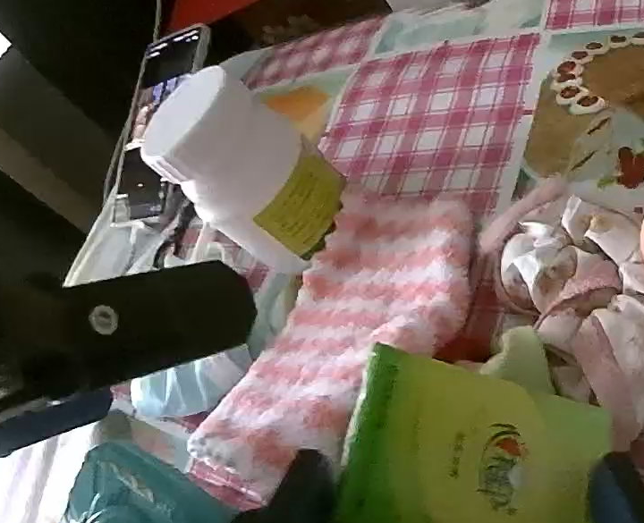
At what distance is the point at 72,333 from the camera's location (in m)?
0.080

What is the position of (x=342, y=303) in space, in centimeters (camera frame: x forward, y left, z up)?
(23.5, -0.9, -1.8)

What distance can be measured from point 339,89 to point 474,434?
27.6cm

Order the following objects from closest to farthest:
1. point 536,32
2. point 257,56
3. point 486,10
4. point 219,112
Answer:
1. point 219,112
2. point 536,32
3. point 486,10
4. point 257,56

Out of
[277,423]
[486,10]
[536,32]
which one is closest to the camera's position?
[277,423]

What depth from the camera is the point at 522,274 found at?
0.173 metres

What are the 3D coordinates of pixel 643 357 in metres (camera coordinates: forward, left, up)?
(0.128, -0.086, -0.025)

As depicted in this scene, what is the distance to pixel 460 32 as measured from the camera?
0.304 meters

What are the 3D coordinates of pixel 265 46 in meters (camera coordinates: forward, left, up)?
(0.691, 0.086, 0.284)

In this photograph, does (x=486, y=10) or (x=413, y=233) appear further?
(x=486, y=10)

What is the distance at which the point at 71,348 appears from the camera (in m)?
0.078

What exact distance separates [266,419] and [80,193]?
85.5 cm

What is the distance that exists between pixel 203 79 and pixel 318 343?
120mm

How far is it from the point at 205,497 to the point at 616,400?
11.3 cm

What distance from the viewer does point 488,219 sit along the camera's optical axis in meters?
0.222

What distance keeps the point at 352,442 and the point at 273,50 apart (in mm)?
400

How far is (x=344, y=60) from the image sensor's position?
360 mm

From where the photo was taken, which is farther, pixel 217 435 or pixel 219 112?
pixel 219 112

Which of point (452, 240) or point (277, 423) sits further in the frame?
point (452, 240)

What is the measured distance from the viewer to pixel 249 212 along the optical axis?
0.229 metres

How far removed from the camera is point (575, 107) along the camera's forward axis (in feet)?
0.742

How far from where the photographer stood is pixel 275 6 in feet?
2.053

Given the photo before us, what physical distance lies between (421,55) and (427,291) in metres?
0.178
